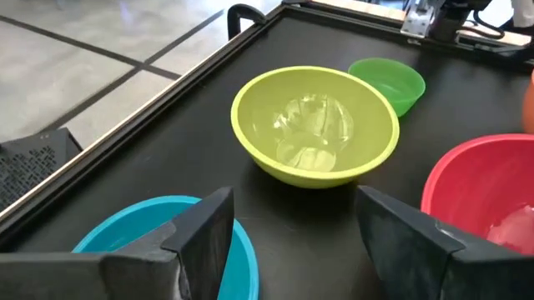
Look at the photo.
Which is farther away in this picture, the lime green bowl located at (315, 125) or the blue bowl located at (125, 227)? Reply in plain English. Between the lime green bowl located at (315, 125) and the blue bowl located at (125, 227), the greater distance from the camera belongs to the lime green bowl.
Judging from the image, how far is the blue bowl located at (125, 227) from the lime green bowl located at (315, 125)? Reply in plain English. A straight line from the blue bowl located at (125, 227) to the lime green bowl located at (315, 125) would be 0.271 m long.
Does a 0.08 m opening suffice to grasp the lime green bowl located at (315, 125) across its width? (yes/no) no
